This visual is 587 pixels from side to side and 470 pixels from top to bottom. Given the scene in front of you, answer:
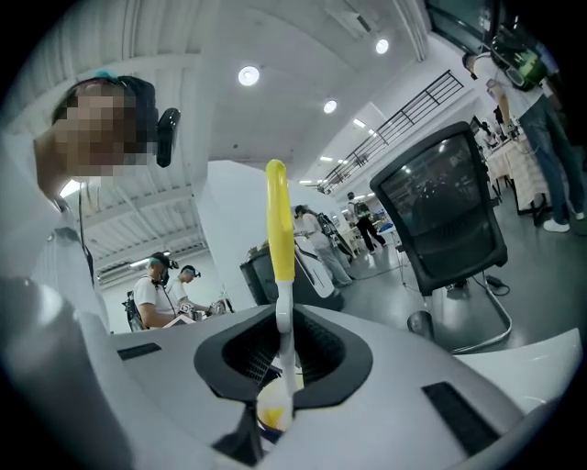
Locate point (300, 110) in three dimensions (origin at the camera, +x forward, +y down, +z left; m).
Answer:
(3.466, -3.900, -0.260)

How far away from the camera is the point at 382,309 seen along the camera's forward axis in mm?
1055

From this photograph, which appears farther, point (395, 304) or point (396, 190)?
point (395, 304)

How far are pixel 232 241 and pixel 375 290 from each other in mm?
1893

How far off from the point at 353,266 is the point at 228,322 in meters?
3.073

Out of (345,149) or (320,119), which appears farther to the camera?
(345,149)

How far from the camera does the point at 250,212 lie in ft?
7.259

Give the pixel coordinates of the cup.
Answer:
[274,409]

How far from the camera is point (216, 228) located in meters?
1.693

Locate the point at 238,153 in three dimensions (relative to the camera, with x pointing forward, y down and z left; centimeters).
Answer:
(416.9, -279.3, 184.8)

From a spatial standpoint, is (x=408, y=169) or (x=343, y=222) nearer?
(x=408, y=169)

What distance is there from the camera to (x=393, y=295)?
1.157m

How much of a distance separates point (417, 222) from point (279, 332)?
659 mm

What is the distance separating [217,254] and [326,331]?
5.792ft

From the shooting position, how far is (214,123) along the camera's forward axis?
2813 millimetres

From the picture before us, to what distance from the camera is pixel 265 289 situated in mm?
1510

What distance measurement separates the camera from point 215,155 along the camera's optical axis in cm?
380.9

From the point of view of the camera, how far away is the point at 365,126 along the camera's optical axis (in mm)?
3901
